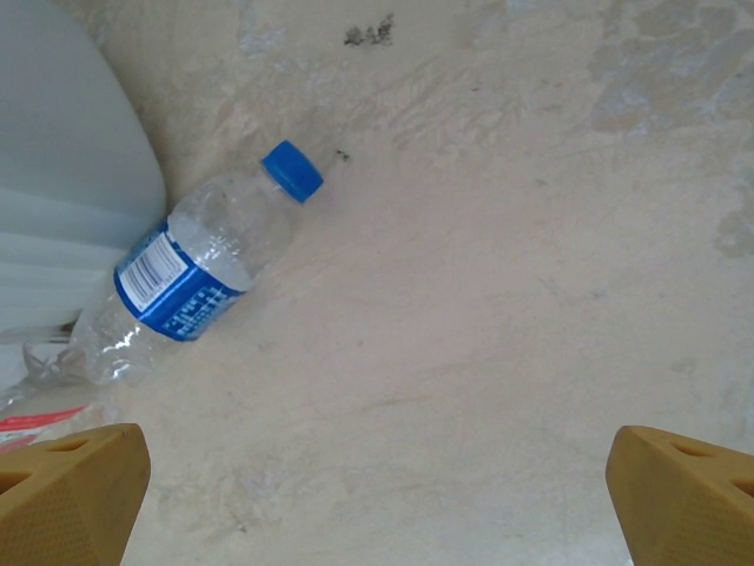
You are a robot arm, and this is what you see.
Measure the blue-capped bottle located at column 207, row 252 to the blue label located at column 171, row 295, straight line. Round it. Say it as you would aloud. three centimetres
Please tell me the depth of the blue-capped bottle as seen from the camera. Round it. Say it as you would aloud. twenty-two centimetres
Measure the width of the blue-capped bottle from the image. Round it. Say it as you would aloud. five centimetres
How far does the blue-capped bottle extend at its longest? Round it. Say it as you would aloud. sixteen centimetres
